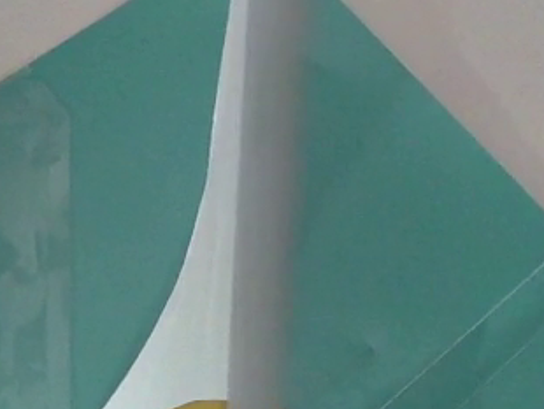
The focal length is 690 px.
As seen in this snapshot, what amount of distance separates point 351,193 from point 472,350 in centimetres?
8.7

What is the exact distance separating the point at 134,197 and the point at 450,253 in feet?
0.484

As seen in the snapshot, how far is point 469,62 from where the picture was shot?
0.363 metres

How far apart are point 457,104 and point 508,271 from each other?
0.087 meters

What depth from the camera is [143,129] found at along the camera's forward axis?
13.05 inches

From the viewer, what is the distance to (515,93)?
0.358 metres

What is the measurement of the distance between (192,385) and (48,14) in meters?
0.204

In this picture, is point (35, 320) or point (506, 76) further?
point (506, 76)

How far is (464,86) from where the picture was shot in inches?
14.06

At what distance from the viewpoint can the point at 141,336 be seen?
296mm

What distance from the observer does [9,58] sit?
1.115 ft

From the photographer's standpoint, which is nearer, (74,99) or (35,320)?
(35,320)

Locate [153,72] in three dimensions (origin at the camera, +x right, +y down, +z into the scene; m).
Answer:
(-0.060, -0.066, 0.343)

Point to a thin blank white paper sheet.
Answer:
[244,32]

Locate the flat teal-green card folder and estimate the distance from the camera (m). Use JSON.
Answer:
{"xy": [416, 244], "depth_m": 0.322}

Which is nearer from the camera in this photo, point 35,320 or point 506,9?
point 35,320

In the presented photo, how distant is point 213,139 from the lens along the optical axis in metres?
0.332

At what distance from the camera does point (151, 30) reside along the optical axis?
352 millimetres

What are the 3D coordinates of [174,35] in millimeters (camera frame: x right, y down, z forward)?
(-50, -87, 352)
